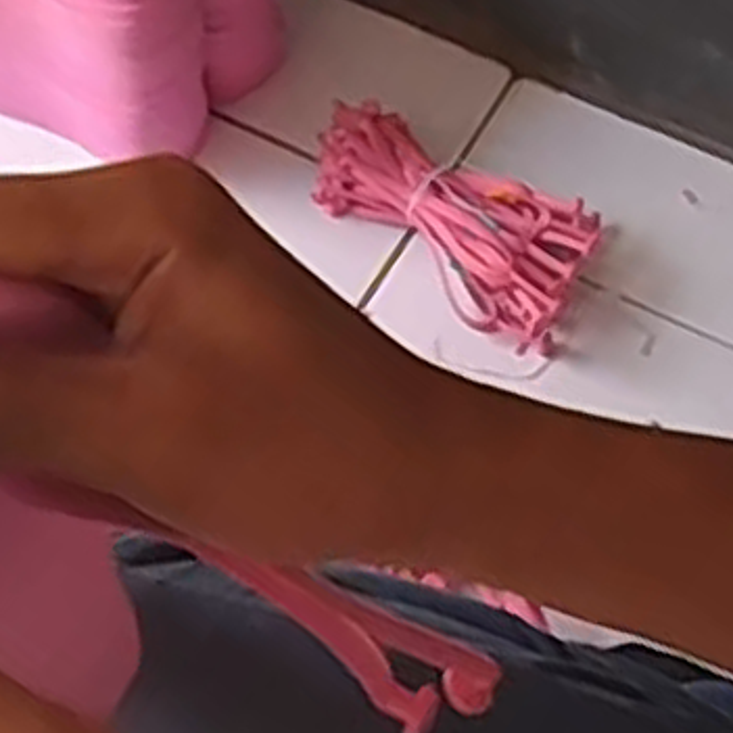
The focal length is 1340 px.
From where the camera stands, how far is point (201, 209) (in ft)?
0.854

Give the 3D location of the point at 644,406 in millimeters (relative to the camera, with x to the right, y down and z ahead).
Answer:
(175, 25, 843)

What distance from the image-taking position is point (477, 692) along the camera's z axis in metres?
0.361

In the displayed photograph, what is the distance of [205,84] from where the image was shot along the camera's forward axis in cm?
92.3

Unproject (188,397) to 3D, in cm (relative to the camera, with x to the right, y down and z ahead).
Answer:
(-3.2, 0.5, 24.7)

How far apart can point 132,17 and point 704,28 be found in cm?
35.3

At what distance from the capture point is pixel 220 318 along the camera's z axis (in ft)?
0.825

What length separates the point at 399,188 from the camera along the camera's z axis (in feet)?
2.885

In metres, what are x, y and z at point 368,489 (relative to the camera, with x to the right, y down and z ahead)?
(0.001, 0.024, 0.269)

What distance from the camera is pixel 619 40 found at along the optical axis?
34.21 inches

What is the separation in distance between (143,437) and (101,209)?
4.2 centimetres

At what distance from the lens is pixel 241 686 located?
1.392 feet

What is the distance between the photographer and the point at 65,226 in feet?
0.790

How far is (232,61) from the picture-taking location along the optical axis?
913 millimetres
